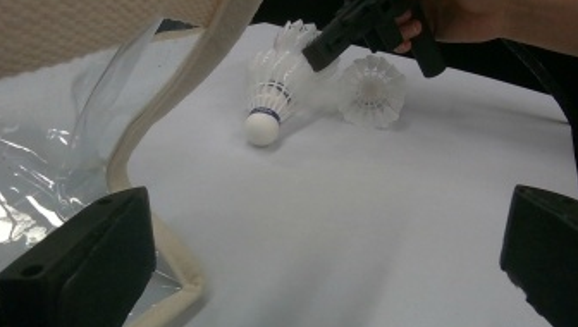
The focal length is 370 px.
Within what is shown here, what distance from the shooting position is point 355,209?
0.236m

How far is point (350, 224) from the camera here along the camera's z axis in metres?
0.221

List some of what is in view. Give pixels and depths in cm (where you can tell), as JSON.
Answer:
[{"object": "white feather shuttlecock", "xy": [272, 92], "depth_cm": 30.4}, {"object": "clear plastic bag", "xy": [28, 169]}]

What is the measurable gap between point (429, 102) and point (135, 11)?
0.399 metres

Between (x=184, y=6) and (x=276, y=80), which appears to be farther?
(x=276, y=80)

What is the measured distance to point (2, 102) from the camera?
304 millimetres

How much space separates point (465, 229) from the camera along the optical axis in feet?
0.759

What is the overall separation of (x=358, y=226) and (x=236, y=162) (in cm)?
9.7

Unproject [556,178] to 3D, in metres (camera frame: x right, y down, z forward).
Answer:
(0.222, 0.012, 0.307)

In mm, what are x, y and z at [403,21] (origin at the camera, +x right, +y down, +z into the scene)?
(101, -124, 332)

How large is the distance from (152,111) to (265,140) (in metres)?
0.153

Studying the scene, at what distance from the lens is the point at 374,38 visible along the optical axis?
34.0cm

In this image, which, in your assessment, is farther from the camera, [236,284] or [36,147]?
[36,147]

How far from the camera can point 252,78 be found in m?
0.309

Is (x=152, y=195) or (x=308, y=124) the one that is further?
(x=308, y=124)

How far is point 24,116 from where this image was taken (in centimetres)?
28.8

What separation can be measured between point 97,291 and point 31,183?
0.193 metres

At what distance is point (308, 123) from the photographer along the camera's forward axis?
33.6cm
